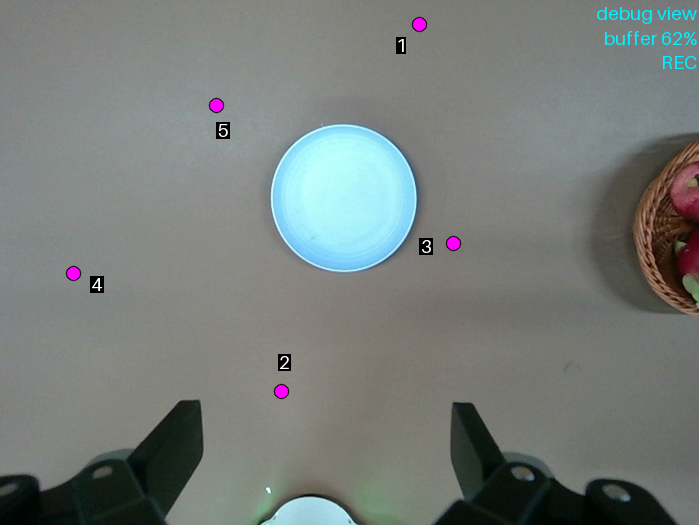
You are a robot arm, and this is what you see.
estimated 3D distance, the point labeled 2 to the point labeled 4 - 36.3 centimeters
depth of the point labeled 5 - 57.7 centimeters
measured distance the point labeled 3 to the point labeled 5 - 38.0 centimeters
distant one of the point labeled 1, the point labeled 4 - the point labeled 4
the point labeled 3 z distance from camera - 60.3 centimeters
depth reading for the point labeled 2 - 66.4 centimeters
